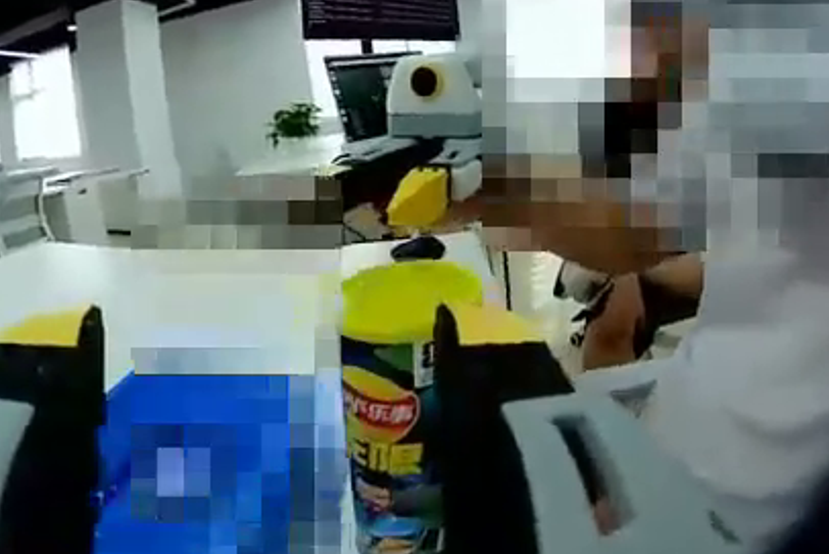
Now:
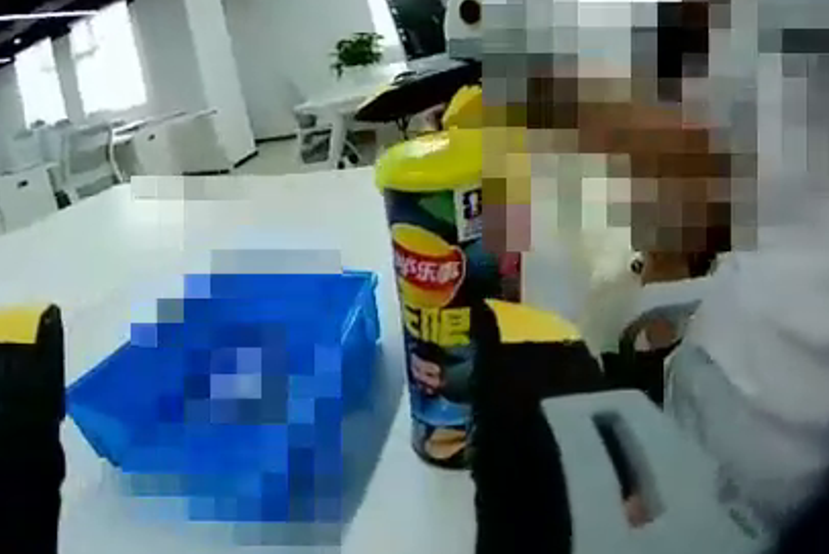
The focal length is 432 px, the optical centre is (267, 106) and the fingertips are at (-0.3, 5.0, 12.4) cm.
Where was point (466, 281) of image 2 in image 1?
[419, 421]
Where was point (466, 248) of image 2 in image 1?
[421, 393]
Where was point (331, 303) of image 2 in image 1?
[277, 405]
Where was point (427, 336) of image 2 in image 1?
[375, 465]
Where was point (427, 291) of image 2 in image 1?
[378, 428]
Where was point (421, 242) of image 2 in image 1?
[374, 386]
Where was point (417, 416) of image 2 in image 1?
[364, 528]
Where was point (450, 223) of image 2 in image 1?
[407, 372]
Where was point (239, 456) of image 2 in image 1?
[188, 553]
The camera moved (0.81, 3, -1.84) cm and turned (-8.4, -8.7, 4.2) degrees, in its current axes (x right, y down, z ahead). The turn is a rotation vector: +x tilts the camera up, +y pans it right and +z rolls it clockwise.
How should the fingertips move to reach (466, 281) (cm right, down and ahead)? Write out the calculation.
In image 1: (419, 421)
Lens distortion: too large to triangulate
Depth by eye ≈ 16.0 cm
Right of the camera ≈ 8.5 cm
Down from the camera ≈ 7.5 cm
From the fingertips = (right, down, depth) - fingertips = (8.5, 7.5, 16.0) - (-0.3, 5.0, 12.4) = (8.8, 2.5, 3.6) cm
Would the fingertips close on that exact spot? no
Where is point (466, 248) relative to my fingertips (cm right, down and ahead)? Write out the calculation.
In image 1: (421, 393)
Lens distortion: too large to triangulate
Depth by eye ≈ 15.8 cm
Right of the camera ≈ 8.2 cm
Down from the camera ≈ 5.9 cm
From the fingertips = (right, down, depth) - fingertips = (8.2, 5.9, 15.8) - (-0.3, 5.0, 12.4) = (8.5, 0.9, 3.4) cm
Would the fingertips close on that exact spot? no
